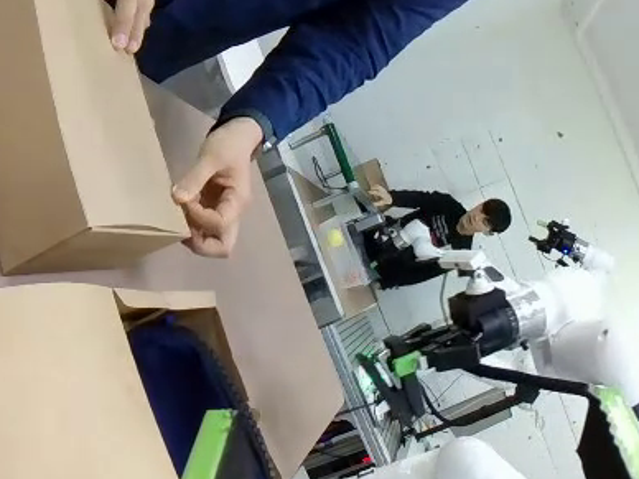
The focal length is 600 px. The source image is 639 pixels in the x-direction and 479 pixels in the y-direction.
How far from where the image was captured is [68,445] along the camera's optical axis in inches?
10.76

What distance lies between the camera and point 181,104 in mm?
920

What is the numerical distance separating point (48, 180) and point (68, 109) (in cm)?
5.4

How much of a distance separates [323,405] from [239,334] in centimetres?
31.7

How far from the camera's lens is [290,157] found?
2.250m

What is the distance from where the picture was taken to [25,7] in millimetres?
386

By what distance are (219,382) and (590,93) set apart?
3534mm

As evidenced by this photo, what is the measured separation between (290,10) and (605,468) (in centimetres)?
70.5

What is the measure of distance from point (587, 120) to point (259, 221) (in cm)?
291.6

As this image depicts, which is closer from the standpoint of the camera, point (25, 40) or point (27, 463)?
point (27, 463)

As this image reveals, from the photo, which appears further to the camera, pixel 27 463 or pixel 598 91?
pixel 598 91

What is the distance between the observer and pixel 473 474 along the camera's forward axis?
938mm

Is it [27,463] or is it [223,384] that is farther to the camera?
[223,384]

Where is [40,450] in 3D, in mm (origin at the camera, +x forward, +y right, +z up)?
(253, -136, -98)

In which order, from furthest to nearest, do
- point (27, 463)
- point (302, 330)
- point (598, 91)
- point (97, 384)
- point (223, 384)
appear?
point (598, 91) → point (302, 330) → point (223, 384) → point (97, 384) → point (27, 463)

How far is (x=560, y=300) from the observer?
790 mm

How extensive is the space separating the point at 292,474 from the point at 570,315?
45.0 centimetres

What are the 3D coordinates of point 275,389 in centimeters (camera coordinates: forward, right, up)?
(85.2, -6.6, -21.7)

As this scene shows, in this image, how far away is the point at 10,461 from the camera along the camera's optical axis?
0.233 meters

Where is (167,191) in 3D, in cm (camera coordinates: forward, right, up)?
(52.8, -13.8, 4.3)

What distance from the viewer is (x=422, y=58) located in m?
3.497

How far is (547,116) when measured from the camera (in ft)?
11.119

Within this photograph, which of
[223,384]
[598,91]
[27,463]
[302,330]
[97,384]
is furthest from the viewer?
[598,91]
